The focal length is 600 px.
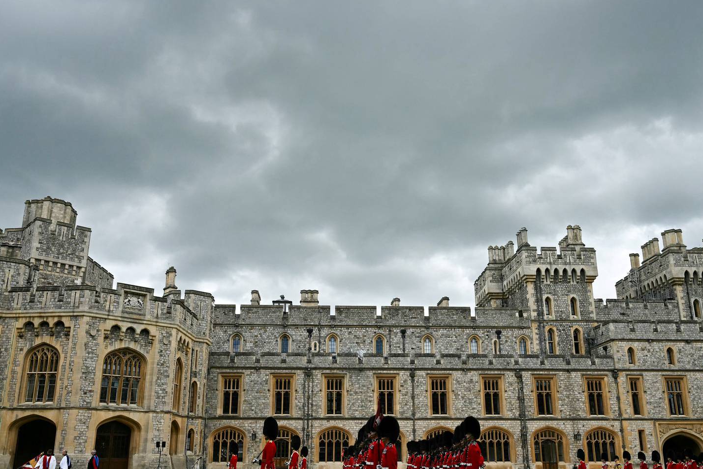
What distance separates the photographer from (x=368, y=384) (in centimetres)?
3636

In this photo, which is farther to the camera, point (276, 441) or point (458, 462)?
point (276, 441)

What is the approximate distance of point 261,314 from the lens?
4119 centimetres

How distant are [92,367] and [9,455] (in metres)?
5.11

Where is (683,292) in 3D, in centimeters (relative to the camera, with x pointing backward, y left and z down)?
(-4589, -2560, 452)

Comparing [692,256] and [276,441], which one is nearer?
[276,441]

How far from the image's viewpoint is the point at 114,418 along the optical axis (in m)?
28.1

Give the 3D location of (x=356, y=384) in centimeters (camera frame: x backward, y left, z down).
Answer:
(-3638, -29, 915)

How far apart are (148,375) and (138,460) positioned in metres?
3.94

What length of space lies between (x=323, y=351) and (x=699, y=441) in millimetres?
23872

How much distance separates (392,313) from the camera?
41.8m

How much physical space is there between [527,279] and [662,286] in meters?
13.2

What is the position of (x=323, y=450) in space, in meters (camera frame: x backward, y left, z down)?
(-35.15, 1.63, 12.73)

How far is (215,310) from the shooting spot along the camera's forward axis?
135 ft

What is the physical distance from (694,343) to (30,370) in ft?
125

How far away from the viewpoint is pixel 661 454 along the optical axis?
35.3m

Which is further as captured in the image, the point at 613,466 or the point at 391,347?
the point at 391,347

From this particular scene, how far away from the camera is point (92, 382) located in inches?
1102

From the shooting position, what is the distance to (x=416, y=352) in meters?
40.4

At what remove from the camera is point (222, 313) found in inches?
1619

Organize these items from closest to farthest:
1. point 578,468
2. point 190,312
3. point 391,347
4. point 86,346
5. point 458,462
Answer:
point 458,462 < point 578,468 < point 86,346 < point 190,312 < point 391,347

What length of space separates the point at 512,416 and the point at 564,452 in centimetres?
364

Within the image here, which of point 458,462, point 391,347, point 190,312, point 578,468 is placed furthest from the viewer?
point 391,347
